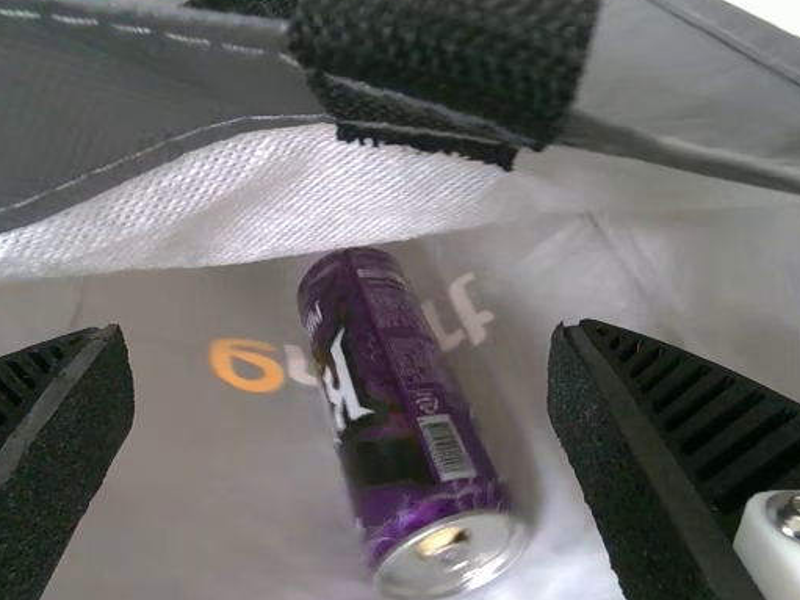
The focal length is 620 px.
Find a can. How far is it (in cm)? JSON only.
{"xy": [440, 530], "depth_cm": 20.3}
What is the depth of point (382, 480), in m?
0.22
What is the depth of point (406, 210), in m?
0.11
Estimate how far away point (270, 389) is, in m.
0.29
